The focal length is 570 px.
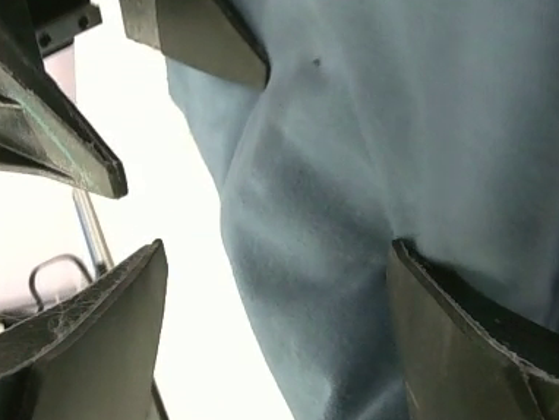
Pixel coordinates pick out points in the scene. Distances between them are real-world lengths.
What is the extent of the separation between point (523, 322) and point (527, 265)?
0.024 m

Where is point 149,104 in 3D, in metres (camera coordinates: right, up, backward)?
(-0.095, 0.077, -0.415)

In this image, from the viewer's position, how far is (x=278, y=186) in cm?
16.2

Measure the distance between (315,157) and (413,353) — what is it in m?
0.058

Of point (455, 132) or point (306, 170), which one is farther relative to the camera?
point (306, 170)

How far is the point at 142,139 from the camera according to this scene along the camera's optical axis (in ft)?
1.472

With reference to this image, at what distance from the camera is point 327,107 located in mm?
148

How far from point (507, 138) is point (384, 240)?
5.0 cm

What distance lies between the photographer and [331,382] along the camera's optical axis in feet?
0.505

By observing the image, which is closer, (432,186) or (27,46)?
(432,186)

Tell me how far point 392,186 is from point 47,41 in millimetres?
160

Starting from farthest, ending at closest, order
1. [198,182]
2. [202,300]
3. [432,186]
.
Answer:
1. [202,300]
2. [198,182]
3. [432,186]

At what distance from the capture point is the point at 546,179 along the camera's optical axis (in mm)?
105

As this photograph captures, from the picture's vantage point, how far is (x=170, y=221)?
40.9 cm

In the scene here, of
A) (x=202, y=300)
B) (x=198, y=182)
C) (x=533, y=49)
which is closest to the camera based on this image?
(x=533, y=49)

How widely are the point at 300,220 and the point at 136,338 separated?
59 mm

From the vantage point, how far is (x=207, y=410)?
401 millimetres

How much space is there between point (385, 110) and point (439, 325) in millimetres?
51

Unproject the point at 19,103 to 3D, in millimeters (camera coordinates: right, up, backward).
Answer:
(-73, 30, -160)

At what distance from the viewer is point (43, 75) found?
159mm

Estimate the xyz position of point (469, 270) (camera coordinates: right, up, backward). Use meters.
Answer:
(0.041, -0.013, -0.123)

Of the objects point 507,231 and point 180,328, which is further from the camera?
point 180,328

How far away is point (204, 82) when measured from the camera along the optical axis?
239 millimetres
